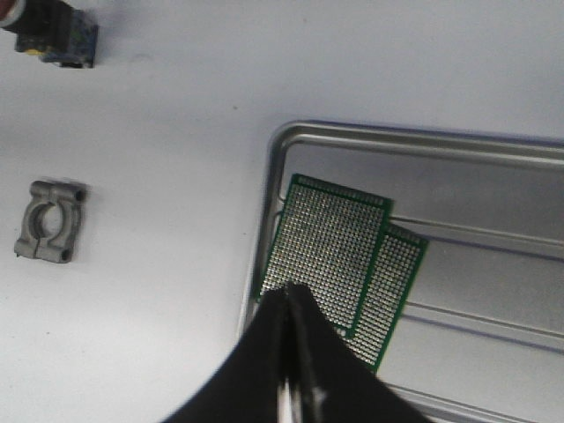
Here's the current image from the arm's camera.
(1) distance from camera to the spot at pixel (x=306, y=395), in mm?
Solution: 69 millimeters.
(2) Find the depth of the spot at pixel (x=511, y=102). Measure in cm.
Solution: 23.5 centimeters.
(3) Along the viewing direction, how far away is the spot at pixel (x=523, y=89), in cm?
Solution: 23.4 centimeters.
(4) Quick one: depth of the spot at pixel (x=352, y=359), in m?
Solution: 0.079 meters.
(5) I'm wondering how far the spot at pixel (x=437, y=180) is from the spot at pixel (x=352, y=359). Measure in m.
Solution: 0.182 meters.
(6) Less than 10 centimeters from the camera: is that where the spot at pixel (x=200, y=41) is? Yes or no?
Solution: No.
